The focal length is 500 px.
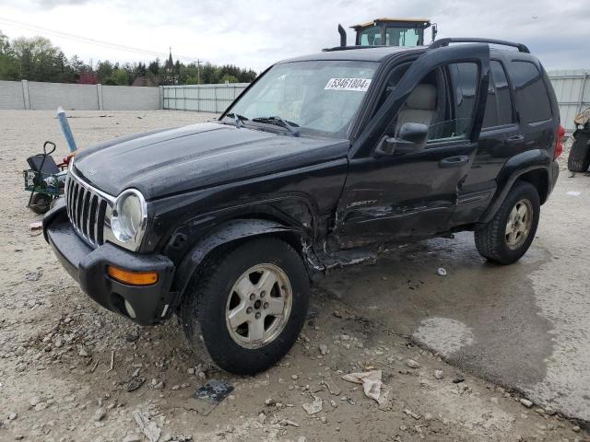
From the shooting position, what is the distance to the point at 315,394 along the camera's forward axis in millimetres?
2896

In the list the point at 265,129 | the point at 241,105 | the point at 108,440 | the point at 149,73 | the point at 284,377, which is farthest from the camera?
the point at 149,73

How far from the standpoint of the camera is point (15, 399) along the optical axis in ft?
9.20

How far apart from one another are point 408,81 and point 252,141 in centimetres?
117

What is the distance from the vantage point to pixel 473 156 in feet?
13.0

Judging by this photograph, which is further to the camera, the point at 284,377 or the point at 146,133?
the point at 146,133

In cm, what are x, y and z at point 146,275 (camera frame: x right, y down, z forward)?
(-74, 27, 248)

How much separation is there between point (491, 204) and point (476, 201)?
0.31 m

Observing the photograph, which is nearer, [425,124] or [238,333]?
[238,333]

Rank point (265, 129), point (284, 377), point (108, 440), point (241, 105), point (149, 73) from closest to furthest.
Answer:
point (108, 440), point (284, 377), point (265, 129), point (241, 105), point (149, 73)

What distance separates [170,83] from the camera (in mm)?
68125

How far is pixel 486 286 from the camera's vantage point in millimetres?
4453

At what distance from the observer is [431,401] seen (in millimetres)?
2877

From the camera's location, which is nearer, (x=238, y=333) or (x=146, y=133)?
(x=238, y=333)

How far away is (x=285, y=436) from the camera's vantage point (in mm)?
2570

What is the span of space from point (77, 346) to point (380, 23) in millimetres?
11652

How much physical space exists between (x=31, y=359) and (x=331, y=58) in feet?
9.92

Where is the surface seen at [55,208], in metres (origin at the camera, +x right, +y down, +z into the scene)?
(-1.68, -0.09, 3.49)

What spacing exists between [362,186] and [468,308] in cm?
155

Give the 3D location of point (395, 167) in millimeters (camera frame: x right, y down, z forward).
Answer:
(686, -370, 3414)

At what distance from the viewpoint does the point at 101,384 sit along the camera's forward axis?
2.95 metres

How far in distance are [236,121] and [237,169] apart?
4.46 ft

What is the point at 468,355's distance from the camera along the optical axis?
3340 millimetres
